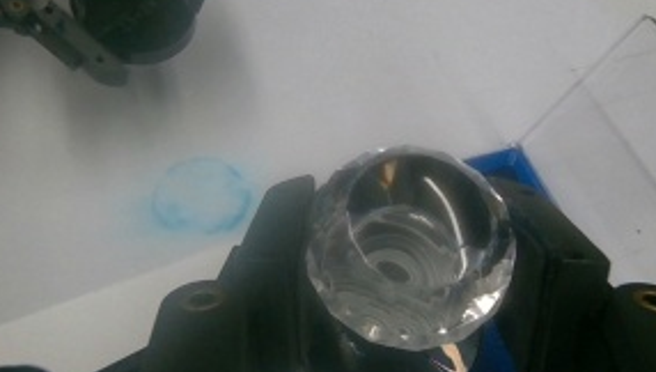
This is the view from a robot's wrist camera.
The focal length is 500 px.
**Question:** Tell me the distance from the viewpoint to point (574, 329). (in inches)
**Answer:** 3.0 in.

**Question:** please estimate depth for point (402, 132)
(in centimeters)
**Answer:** 27.8 cm.

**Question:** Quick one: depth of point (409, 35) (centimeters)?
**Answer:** 32.0 cm.

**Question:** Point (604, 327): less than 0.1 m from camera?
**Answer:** Yep.

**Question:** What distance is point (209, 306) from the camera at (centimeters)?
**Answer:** 7.2 cm.

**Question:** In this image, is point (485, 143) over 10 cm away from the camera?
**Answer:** Yep.

